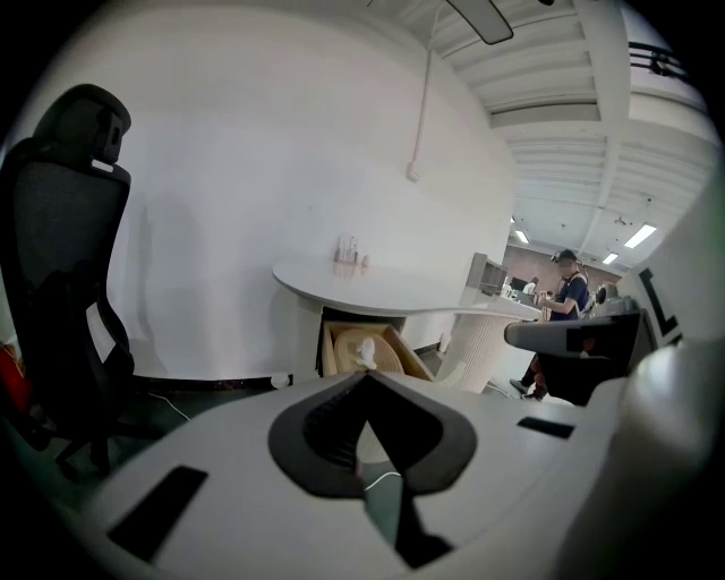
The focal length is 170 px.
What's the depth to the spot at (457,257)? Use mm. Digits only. 1258
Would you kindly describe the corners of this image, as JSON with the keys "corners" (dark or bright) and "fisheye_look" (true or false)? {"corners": "dark", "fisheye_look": true}
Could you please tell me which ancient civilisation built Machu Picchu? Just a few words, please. The Inca civilisation
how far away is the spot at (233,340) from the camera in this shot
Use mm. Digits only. 662
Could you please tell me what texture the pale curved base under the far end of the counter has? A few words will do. Vertical ridges
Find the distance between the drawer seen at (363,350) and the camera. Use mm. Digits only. 390
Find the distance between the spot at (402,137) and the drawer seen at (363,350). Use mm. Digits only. 1050
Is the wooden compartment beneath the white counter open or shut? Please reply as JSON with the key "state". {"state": "open"}
